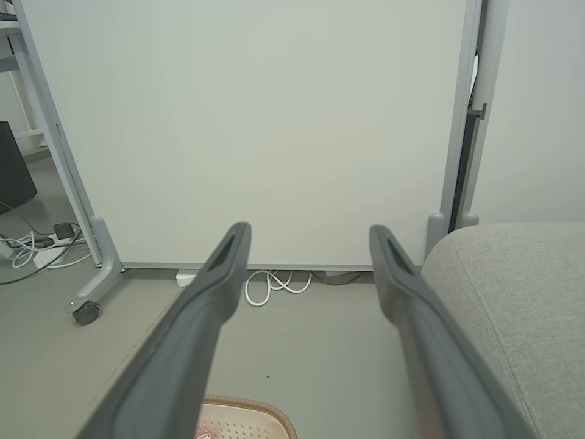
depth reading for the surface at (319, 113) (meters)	0.671
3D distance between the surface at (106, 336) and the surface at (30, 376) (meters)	0.172
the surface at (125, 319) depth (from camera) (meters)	0.852
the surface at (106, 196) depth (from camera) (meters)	0.871
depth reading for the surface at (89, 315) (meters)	0.847
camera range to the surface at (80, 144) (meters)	0.809
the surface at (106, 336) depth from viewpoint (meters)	0.802
